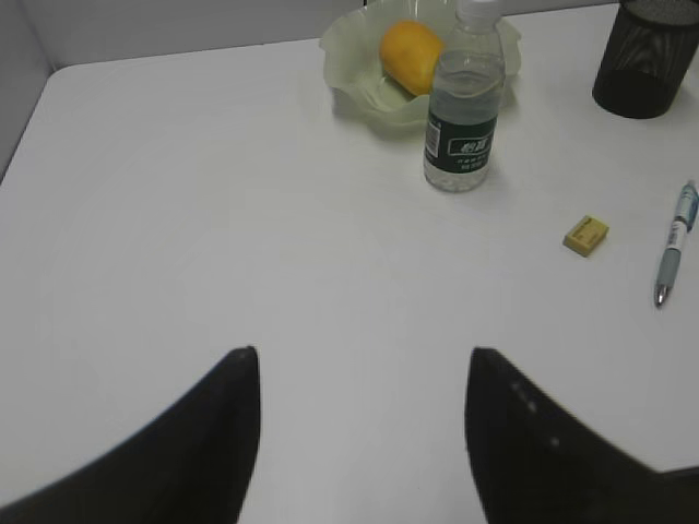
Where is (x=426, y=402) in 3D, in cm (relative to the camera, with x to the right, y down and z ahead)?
(5.2, 10.8, 36.7)

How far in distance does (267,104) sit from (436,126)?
231mm

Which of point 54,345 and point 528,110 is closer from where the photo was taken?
point 54,345

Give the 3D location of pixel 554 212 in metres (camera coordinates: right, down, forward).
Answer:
(0.180, -0.027, 0.474)

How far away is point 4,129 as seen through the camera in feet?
1.833

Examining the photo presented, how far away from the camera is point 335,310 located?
0.419 metres

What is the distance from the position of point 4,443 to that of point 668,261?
0.498 metres

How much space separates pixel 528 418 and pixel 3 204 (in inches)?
22.23

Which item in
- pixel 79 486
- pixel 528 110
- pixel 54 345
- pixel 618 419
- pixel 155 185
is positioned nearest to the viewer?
pixel 79 486

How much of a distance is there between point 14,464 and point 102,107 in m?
0.401

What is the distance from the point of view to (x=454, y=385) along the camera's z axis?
373 millimetres

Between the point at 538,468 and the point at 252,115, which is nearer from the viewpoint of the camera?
the point at 538,468

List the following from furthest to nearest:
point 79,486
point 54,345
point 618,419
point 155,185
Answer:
point 155,185
point 54,345
point 618,419
point 79,486

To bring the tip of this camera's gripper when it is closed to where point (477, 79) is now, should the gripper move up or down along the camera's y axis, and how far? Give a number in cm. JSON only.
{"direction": "up", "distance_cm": 16.2}

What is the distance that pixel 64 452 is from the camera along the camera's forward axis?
0.358 metres

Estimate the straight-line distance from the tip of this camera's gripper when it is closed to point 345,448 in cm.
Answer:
24.9

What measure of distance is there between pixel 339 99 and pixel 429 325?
1.001 feet

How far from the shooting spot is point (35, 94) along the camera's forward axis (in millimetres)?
624

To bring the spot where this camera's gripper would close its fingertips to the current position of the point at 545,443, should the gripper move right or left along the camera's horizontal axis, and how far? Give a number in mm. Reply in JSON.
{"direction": "right", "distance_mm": 26}

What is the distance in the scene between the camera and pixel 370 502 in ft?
1.076

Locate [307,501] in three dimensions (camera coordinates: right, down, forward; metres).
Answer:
(-0.026, 0.158, 0.330)

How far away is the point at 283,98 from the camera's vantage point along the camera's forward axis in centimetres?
60.9

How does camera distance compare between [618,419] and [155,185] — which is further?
[155,185]

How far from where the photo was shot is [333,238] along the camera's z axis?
0.468 metres

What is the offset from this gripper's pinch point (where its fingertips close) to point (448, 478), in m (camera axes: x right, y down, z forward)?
(0.058, 0.110, 0.214)

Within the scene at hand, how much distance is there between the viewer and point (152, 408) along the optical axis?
0.374m

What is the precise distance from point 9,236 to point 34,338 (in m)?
0.126
